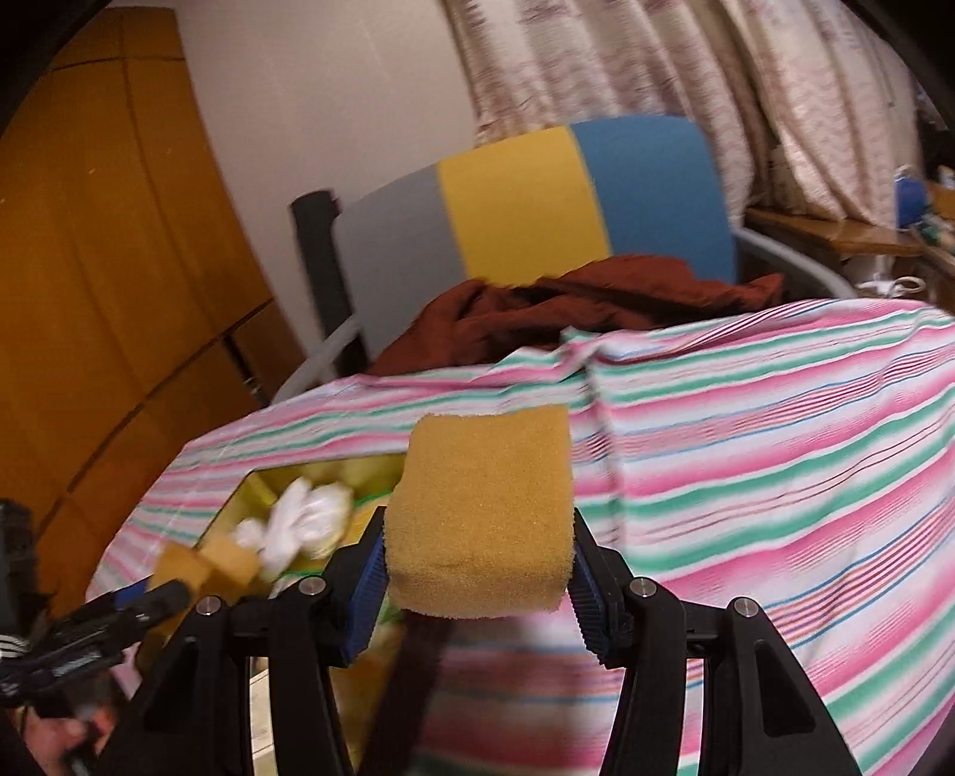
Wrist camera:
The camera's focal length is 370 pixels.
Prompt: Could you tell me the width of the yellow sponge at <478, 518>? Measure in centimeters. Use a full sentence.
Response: The yellow sponge at <478, 518> has a width of 5.5 cm.

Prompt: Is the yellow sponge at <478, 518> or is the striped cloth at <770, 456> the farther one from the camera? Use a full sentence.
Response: For the yellow sponge at <478, 518> versus the striped cloth at <770, 456>, the deeper object is the striped cloth.

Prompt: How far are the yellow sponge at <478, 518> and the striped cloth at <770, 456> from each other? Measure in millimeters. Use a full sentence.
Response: The Euclidean distance from the yellow sponge at <478, 518> to the striped cloth at <770, 456> measures 256 mm.

